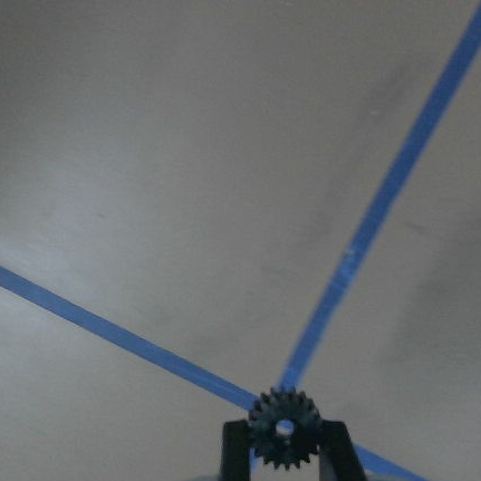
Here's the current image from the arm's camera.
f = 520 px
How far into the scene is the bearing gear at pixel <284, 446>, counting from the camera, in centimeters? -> 14.0cm.
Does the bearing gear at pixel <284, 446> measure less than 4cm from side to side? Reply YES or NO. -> YES.
